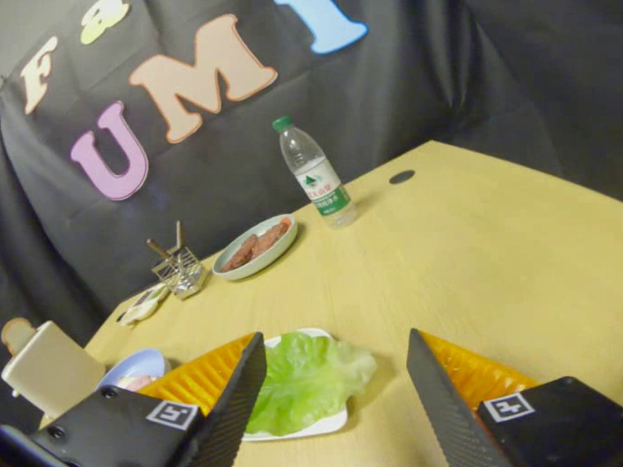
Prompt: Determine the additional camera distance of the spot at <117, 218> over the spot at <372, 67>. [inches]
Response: 8.1 inches

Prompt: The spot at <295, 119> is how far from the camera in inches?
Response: 31.5 inches

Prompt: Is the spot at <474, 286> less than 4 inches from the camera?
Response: no

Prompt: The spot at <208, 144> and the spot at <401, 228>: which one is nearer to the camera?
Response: the spot at <401, 228>

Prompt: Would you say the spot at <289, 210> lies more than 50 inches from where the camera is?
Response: no

